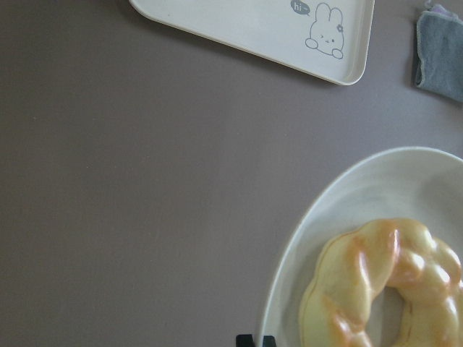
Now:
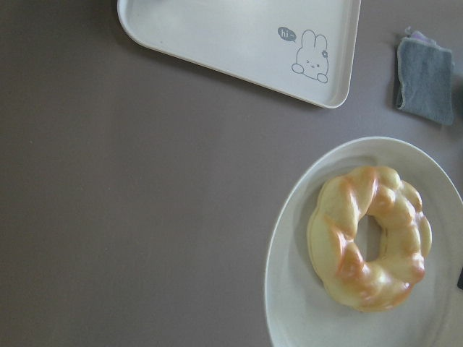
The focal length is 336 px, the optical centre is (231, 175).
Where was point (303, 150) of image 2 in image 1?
[317, 129]
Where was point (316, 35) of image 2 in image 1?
[331, 8]
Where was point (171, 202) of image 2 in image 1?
[181, 181]
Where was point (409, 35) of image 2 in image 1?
[429, 9]
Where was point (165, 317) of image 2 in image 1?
[176, 299]
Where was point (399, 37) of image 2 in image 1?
[419, 11]
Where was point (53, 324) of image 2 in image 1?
[64, 304]
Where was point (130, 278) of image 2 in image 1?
[140, 259]
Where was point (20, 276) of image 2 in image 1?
[29, 255]
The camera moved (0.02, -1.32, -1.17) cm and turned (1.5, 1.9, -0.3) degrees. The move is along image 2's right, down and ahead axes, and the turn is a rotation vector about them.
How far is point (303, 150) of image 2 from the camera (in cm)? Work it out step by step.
In image 1: (317, 129)
Lens distortion: small
Corrected for the turn = (317, 129) rotated by (-1.5, -1.9, 0.3) degrees = (305, 139)
Parallax in y = 139 − 150 = -11 px
Pixels from centre = 139 − 175 = -36 px
Depth = (focal length × move down − pixels from centre × move ahead) / parallax = (336 × (-1.32) − (-36) × (-1.17)) / (-11) = (-443.52 − 42.12) / (-11) = -485.64 / (-11) = 44.1 cm
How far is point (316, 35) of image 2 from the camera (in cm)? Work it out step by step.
In image 1: (331, 8)
Lens distortion: small
Corrected for the turn = (331, 8) rotated by (-1.5, -1.9, 0.3) degrees = (319, 21)
Parallax in y = 21 − 35 = -14 px
Pixels from centre = 21 − 175 = -154 px
Depth = (focal length × move down − pixels from centre × move ahead) / parallax = (336 × (-1.32) − (-154) × (-1.17)) / (-14) = (-443.52 − 180.18) / (-14) = -623.7 / (-14) = 44.6 cm
